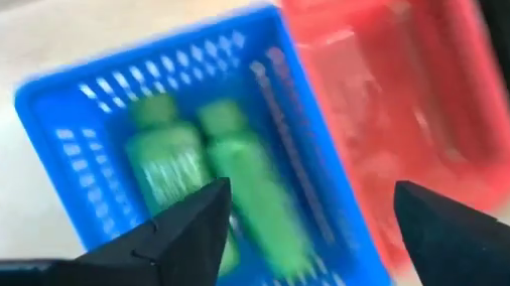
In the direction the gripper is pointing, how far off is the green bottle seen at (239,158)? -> 0.062 metres.
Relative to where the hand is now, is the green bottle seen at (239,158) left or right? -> Left.
